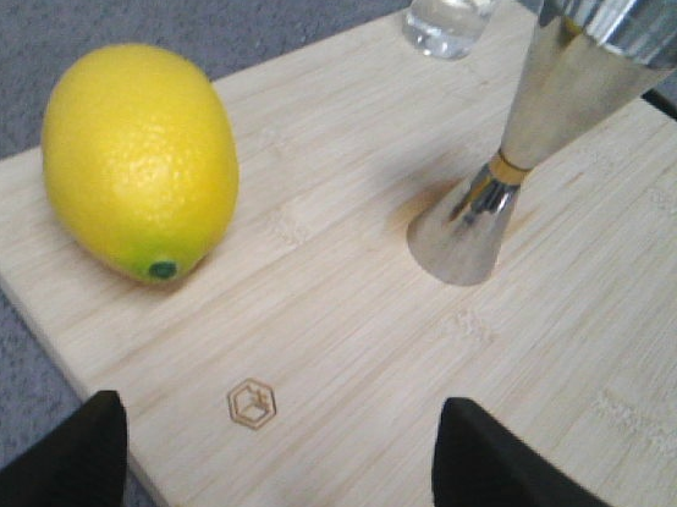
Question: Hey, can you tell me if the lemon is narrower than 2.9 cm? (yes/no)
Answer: no

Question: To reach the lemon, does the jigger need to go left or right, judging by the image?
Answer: left

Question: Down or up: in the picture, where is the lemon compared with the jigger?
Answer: down

